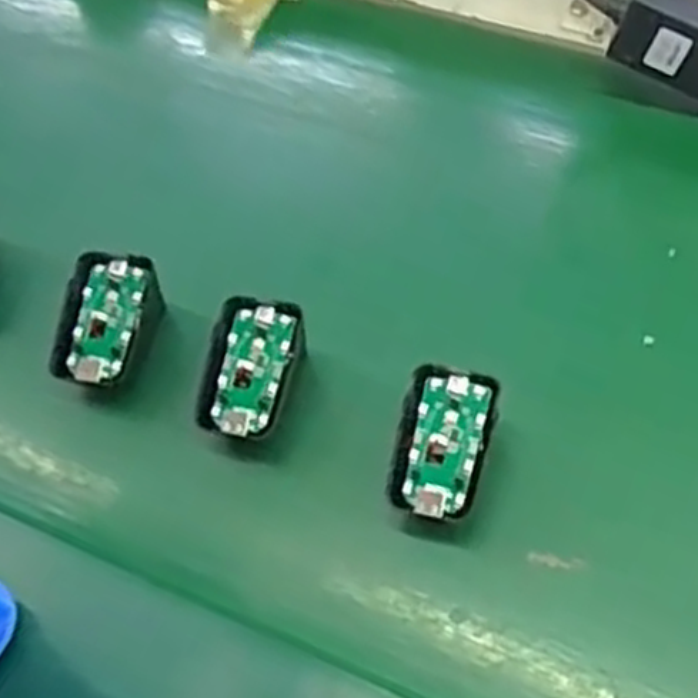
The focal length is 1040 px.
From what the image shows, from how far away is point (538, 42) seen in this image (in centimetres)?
66.3

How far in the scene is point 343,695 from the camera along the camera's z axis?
1.491 ft

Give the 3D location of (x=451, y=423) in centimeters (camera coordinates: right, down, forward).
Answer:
(4.9, 3.4, 49.0)

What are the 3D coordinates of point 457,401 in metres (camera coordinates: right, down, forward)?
(0.052, 0.024, 0.492)

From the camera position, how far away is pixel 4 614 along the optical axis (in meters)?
0.487

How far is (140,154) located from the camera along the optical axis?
0.782 m

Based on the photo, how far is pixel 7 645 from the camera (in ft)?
1.601

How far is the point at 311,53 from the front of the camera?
2.298 ft

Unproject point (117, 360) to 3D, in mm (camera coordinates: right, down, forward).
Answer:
(-115, 4, 559)

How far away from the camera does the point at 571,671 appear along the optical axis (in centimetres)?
44.6

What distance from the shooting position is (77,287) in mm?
574

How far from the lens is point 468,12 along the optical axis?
0.688m
